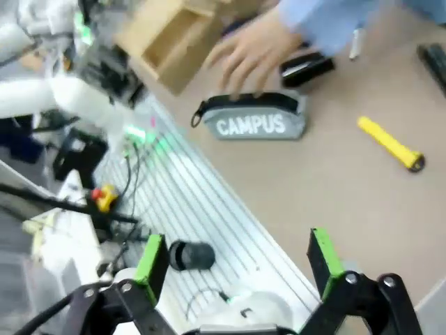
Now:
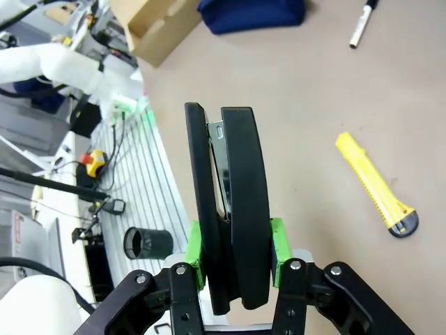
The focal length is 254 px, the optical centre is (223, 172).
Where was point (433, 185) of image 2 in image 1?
[428, 137]
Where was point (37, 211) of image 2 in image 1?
[40, 259]
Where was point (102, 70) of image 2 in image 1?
[112, 103]
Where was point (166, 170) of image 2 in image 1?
[192, 189]
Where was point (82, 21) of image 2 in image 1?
[57, 67]
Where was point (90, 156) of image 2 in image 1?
[102, 190]
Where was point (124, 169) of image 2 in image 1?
[142, 197]
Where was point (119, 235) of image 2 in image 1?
[148, 261]
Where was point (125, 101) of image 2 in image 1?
[135, 133]
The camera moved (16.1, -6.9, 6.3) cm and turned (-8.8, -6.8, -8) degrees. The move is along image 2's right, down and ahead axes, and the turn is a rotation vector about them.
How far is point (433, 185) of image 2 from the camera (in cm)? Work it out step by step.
In image 1: (428, 137)
Lens distortion: too large to triangulate
Depth by eye ~ 21.6 cm
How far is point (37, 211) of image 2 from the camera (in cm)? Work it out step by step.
In image 1: (40, 259)
Lens distortion: too large to triangulate
Depth by eye ~ 111.7 cm
